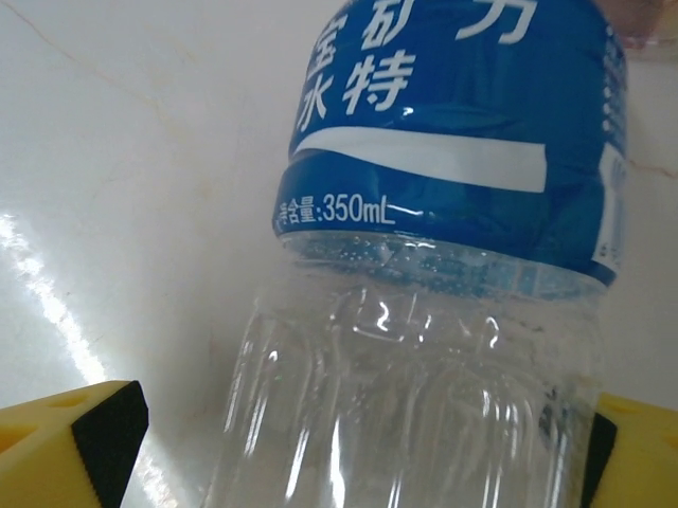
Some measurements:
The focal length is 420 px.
Let me know the depth of the blue-label bottle located at <445, 212>. [centimetres] Answer: About 6.1 centimetres from the camera.
How far apart, point to point, are the blue-label bottle located at <445, 212> and point <126, 211> (centimetres)? Answer: Roughly 9.1 centimetres in a straight line.
Hey, which is nearer the camera, point <275, 305> or point <406, 213>? Answer: Point <406, 213> is closer to the camera.
Point <414, 111> or point <170, 224>: which one is nearer the camera? Answer: Should be point <414, 111>.
distance from point <163, 265> to point <170, 224> (centimetres)? Answer: It comes to 1.1 centimetres.
Tell me the distance from the viewpoint to point <163, 265>. [centimetres] Answer: The camera is 11.4 centimetres from point <163, 265>.
How far does the camera sit from point <192, 269> (centimetres)? Answer: Around 11.4 centimetres.
